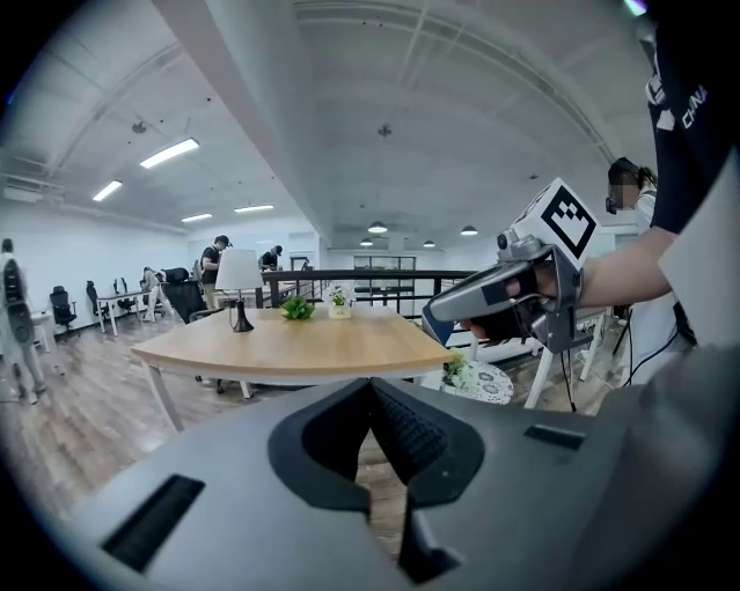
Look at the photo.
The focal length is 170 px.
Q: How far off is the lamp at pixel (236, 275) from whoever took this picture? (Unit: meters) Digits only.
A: 0.622
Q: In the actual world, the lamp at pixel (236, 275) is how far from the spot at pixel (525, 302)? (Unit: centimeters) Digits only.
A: 87.1
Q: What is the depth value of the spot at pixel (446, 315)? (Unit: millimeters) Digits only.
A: 172
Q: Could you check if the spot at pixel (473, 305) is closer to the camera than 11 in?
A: yes
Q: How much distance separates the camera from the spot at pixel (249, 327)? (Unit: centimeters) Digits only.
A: 72.6
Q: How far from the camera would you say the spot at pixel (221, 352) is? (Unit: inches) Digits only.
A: 19.2
